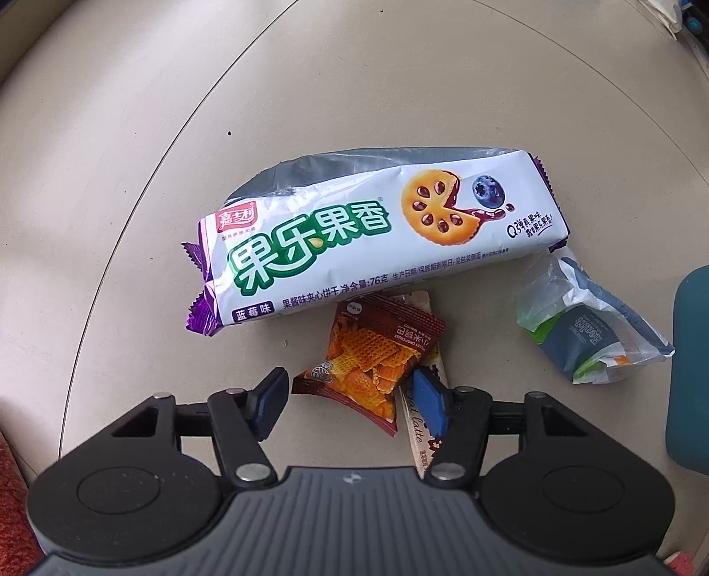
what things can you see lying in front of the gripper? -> biscuit packet, orange-brown snack packet, thin stick packet, crumpled wrapper
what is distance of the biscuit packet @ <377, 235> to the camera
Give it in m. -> 0.127 m
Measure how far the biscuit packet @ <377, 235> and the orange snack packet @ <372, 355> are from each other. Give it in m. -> 0.054 m
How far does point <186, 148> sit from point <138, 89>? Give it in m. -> 0.092 m
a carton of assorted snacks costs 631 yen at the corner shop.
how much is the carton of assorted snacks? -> the carton costs 631 yen.
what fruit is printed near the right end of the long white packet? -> blueberry
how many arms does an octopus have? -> an octopus has eight arms.
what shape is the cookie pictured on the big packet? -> round with a wedge missing
